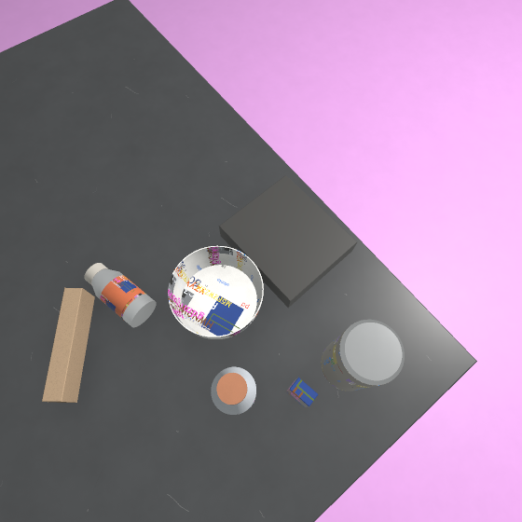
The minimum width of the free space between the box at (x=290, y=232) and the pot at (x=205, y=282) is 0.6 centimetres.
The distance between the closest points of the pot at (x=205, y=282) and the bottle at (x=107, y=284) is 2.5 centimetres.
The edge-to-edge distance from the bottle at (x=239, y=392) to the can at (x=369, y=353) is 8.9 centimetres.
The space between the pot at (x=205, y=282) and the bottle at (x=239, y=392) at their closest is 4.0 centimetres.
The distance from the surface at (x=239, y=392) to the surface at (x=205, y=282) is 19.5 centimetres.
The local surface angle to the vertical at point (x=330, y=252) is 90°.
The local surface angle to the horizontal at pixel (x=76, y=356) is 90°.
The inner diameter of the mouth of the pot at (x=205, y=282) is 11.7 centimetres.
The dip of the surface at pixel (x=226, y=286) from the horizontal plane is 0°.
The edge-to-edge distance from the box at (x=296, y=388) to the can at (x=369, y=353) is 2.8 centimetres.
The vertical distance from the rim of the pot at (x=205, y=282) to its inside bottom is 4.9 centimetres.
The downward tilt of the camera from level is 68°.
